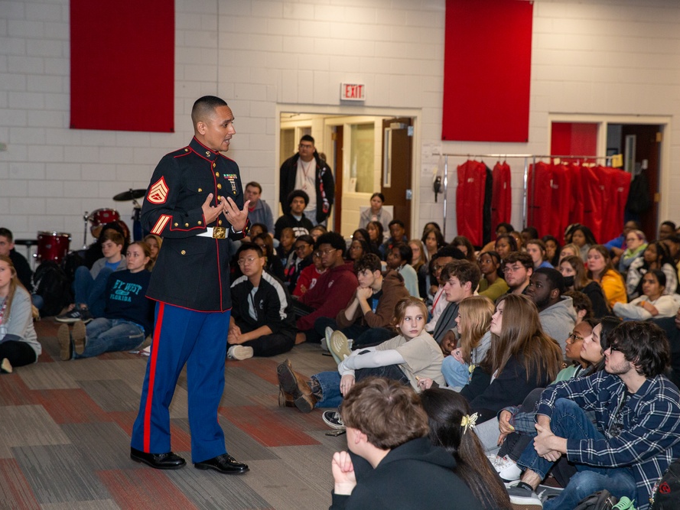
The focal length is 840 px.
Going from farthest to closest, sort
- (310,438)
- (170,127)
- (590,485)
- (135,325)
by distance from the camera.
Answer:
1. (170,127)
2. (135,325)
3. (310,438)
4. (590,485)

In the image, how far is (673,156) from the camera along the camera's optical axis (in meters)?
11.7

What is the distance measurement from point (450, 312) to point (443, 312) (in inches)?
5.5

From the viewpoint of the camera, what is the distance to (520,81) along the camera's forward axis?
11.1 metres

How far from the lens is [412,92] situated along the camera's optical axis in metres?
10.9

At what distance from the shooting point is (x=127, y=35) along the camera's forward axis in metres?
9.88

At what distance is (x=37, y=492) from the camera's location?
3.69 metres

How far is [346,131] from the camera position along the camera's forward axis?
13.0 meters

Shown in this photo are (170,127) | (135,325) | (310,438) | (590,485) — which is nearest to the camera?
(590,485)

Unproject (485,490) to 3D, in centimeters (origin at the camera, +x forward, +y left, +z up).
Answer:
(236, -41, -66)

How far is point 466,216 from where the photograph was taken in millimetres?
10926

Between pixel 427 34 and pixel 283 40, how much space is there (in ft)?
6.16

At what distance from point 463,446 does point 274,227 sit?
26.3ft

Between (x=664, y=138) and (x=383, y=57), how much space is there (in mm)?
4165

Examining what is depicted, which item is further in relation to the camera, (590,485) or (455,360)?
(455,360)

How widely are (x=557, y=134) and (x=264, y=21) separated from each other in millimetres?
4310

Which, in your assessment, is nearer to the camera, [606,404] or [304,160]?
[606,404]

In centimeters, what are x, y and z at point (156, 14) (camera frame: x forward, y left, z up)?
(994, 215, 282)

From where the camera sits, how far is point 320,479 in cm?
401

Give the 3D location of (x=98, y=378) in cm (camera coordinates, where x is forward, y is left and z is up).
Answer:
(611, 174, -89)

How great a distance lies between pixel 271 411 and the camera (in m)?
5.29

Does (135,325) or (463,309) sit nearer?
(463,309)

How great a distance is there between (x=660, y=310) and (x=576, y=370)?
2.99 meters
